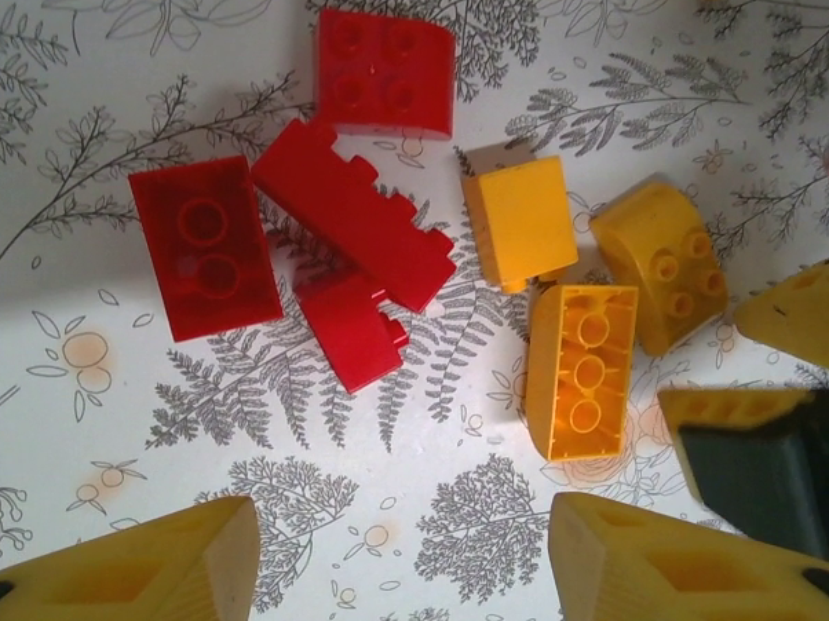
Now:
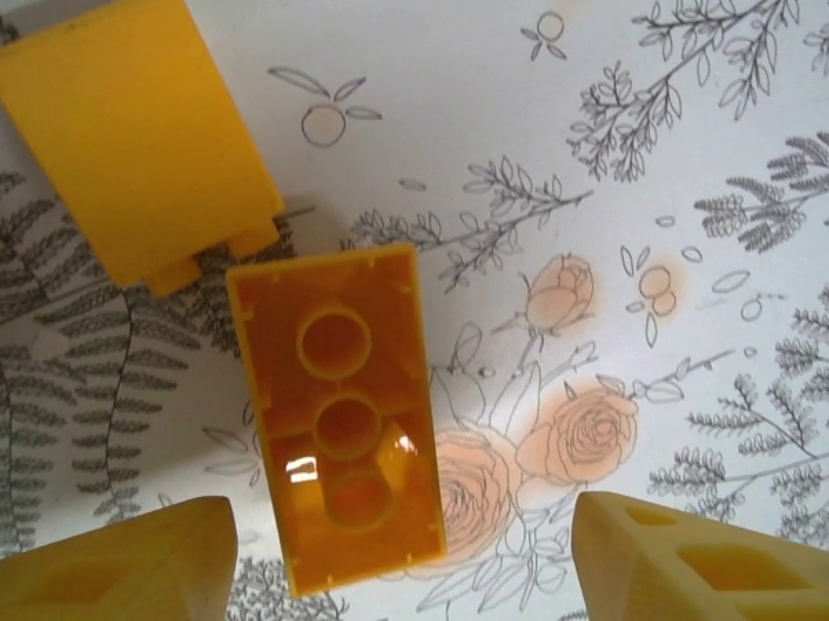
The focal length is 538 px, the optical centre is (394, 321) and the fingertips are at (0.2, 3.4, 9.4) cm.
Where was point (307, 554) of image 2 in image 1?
[555, 440]
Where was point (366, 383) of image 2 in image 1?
[601, 352]
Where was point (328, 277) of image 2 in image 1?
[600, 296]
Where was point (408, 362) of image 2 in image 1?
[622, 344]
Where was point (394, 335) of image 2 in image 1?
[619, 330]
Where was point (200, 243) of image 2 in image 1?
[537, 272]
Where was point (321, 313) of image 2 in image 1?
[591, 313]
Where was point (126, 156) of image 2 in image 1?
[522, 226]
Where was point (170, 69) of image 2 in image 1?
[549, 192]
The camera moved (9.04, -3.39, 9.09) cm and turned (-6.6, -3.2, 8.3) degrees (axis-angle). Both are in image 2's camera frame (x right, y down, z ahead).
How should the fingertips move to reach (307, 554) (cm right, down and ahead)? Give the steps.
Same point in image 1: (555, 440)
Lens distortion: small
With the camera's turn undone = (555, 440) rotated by (6.6, 3.2, -8.3) degrees = (597, 352)
Disparity in x = 597 - 307 = 290 px
Pixels from centre = 597 - 394 = 203 px
Depth = (focal length * move right - pixels from centre * move ahead) / disparity = (538 * 9.04 - 203 * 9.09) / 290 = (4863.52 - 1845.27) / 290 = 3018.25 / 290 = 10.4 cm
Right of the camera = (x - centre x) * depth / focal length = (307 - 394) * 10.4 / 538 = -1.7 cm
Down from the camera = (y - centre y) * depth / focal length = (554 - 321) * 10.4 / 538 = 4.5 cm
From the fingertips = (right, down, depth) - fingertips = (-1.7, 4.5, 10.4) - (0.2, 3.4, 9.4) = (-1.9, 1.1, 1.0) cm
Would closing now pinch that exact spot? maybe
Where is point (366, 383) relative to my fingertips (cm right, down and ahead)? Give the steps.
Same point in image 1: (601, 352)
Lens distortion: small
With the camera's turn undone = (601, 352) rotated by (6.6, 3.2, -8.3) degrees = (635, 257)
Disparity in x = 635 - 366 = 269 px
Pixels from centre = 635 - 394 = 241 px
Depth = (focal length * move right - pixels from centre * move ahead) / disparity = (538 * 9.04 - 241 * 9.09) / 269 = (4863.52 - 2190.69) / 269 = 2672.83 / 269 = 9.9 cm
Right of the camera = (x - centre x) * depth / focal length = (366 - 394) * 9.9 / 538 = -0.5 cm
Down from the camera = (y - centre y) * depth / focal length = (383 - 321) * 9.9 / 538 = 1.1 cm
From the fingertips = (right, down, depth) - fingertips = (-0.5, 1.1, 9.9) - (0.2, 3.4, 9.4) = (-0.7, -2.3, 0.5) cm
Would closing now pinch that exact spot? no
